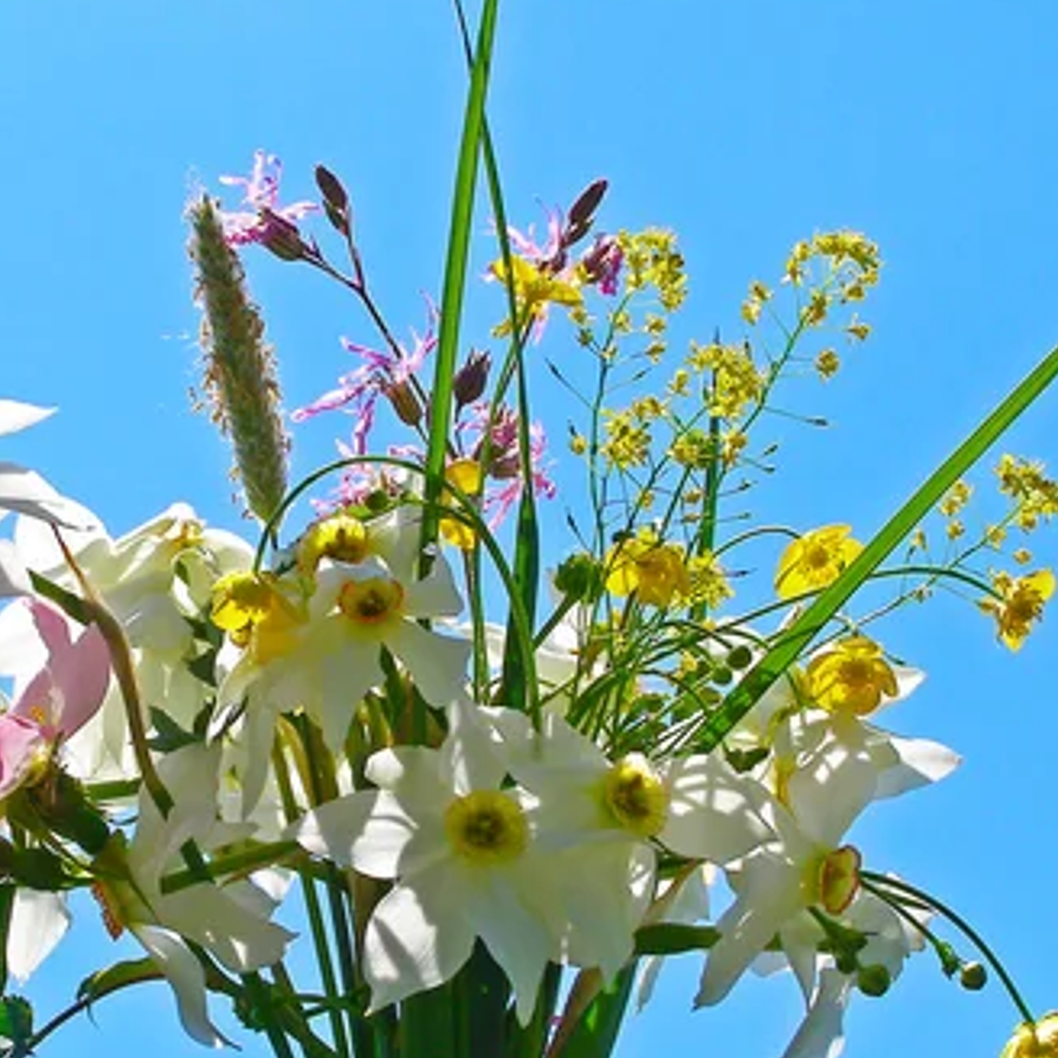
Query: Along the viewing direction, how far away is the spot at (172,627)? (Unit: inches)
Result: 29.1 in
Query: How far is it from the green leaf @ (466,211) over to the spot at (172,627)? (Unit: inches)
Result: 4.6 in
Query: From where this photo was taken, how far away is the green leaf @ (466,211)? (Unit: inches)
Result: 30.2 in
